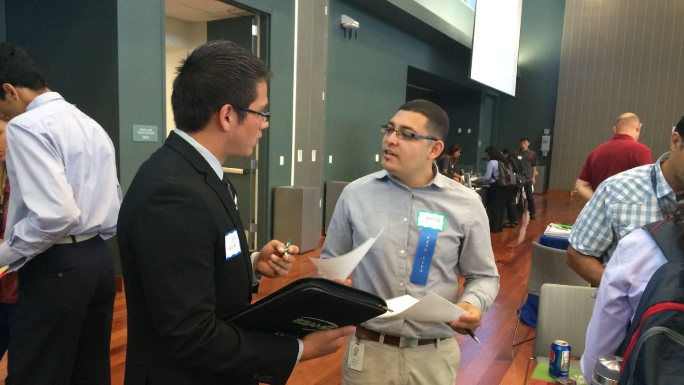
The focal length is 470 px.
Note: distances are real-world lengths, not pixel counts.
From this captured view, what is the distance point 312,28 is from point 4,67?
15.7ft

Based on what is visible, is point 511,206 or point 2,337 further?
point 511,206

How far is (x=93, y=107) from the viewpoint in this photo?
399 centimetres

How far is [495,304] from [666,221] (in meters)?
3.57

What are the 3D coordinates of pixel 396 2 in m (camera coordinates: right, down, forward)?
(0.87, -3.03, 7.43)

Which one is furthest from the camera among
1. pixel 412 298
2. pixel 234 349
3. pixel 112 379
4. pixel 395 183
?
pixel 112 379

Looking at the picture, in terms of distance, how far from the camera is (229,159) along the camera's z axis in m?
6.01

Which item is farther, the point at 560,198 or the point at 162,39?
the point at 560,198

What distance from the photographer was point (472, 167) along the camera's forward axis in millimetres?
13773

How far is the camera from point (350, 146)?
7805mm

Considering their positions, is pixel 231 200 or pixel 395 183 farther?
pixel 395 183

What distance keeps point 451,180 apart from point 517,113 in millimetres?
14588

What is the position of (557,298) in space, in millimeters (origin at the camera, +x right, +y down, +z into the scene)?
(1067, 524, 2312)

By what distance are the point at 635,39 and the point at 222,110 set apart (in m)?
15.3

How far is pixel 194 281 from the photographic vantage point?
3.14 feet

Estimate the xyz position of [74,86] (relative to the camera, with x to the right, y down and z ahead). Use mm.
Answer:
(-2332, -922, 4074)

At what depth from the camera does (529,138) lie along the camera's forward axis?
49.3 ft

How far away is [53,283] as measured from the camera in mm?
1771

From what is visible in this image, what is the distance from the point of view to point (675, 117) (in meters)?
12.6

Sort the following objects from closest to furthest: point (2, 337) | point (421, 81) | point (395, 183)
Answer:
point (395, 183), point (2, 337), point (421, 81)

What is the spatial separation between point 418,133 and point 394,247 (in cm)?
41

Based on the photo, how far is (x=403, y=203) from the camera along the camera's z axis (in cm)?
165

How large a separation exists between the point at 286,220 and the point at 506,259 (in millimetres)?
2921
